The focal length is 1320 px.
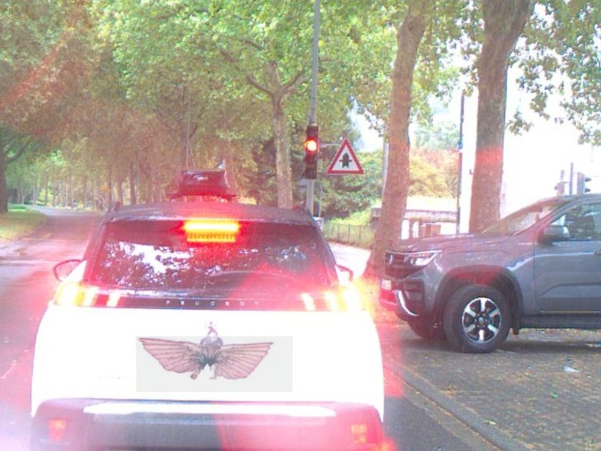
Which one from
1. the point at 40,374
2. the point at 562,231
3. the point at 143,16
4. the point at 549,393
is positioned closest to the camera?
the point at 40,374

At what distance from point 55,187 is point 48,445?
1151 mm

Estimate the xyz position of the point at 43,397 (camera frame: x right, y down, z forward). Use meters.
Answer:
(-1.20, 0.77, 6.14)

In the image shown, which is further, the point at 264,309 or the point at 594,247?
the point at 594,247

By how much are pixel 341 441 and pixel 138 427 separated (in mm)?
958

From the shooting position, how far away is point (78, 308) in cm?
620

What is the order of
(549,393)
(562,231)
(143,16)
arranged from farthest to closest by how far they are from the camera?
(143,16), (562,231), (549,393)

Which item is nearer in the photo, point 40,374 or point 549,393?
point 40,374

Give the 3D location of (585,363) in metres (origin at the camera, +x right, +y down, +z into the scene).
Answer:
(3.03, 1.40, 14.25)

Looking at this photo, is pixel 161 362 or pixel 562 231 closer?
pixel 161 362

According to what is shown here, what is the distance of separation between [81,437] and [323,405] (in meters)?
1.13

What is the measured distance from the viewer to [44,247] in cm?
615

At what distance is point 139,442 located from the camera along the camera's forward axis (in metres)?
6.03

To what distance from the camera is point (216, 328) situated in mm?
6126

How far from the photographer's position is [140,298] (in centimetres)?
610

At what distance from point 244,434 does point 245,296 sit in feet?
1.99

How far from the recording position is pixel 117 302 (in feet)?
20.1

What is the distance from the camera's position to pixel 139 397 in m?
6.11

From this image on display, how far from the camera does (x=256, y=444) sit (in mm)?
6160

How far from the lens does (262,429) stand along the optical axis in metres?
6.13

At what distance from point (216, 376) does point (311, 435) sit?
512 millimetres

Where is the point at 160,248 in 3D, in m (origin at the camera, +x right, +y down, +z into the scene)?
(-0.66, 0.11, 6.24)

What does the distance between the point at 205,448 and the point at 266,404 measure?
0.34 meters
